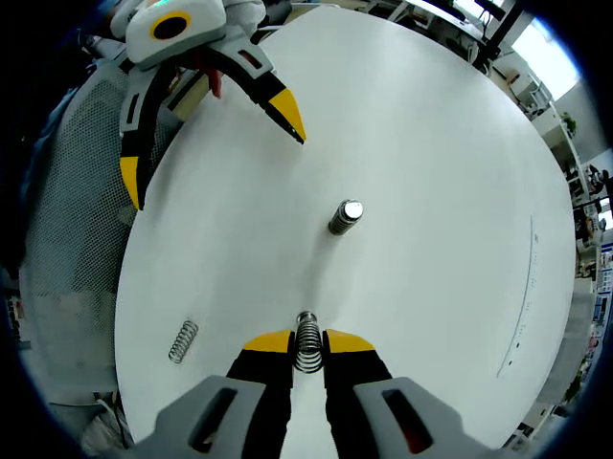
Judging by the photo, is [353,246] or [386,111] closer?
[353,246]

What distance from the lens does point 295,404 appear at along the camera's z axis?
0.151 m

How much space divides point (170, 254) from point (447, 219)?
11.56 inches

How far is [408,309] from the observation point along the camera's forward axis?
0.169 metres

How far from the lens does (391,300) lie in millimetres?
170

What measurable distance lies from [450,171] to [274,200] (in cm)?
21.0

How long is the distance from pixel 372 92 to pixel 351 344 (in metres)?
0.275

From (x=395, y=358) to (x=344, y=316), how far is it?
74 mm

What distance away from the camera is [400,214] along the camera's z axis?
182 mm

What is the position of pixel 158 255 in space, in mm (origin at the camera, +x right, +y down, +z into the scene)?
(-156, 20, 165)

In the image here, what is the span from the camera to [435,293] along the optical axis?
0.567 ft

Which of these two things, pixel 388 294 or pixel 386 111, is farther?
pixel 386 111

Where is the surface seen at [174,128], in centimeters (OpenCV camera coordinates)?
(-17.2, -13.8, 18.7)

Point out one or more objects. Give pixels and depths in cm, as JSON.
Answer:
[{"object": "spring", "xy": [306, 335], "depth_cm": 11.3}]

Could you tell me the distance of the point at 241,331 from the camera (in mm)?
160

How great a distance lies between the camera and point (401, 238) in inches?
7.03

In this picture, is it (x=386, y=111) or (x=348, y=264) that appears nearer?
(x=348, y=264)

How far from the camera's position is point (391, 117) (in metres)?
0.200
